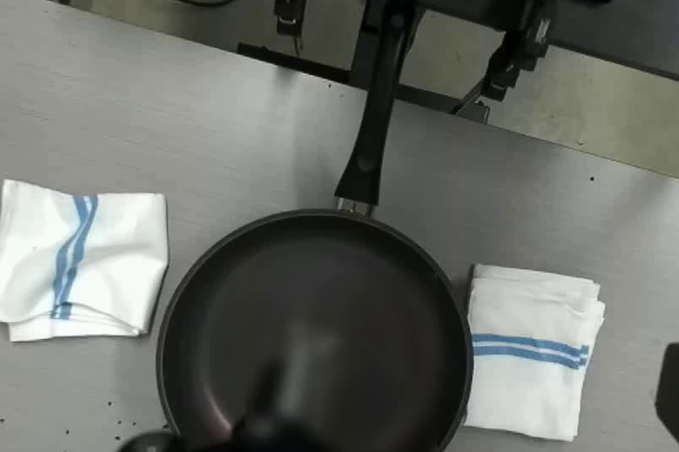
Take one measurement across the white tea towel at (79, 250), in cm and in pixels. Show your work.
Real span: about 14.3 cm
Opposite edges: (72, 335), (85, 196)
Span in the image = sqrt((85 - 72)^2 + (335 - 196)^2) = 140 px
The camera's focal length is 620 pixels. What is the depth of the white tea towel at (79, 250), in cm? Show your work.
Distance from the camera = focal length * real span / span in the image = 620 * 14.3 / 140 = 63.3 cm
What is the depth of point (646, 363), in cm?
68.2
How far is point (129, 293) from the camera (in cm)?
63.6
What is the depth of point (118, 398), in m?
0.656
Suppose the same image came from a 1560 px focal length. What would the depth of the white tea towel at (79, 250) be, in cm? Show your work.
Distance from the camera = focal length * real span / span in the image = 1560 * 14.3 / 140 = 159.3 cm
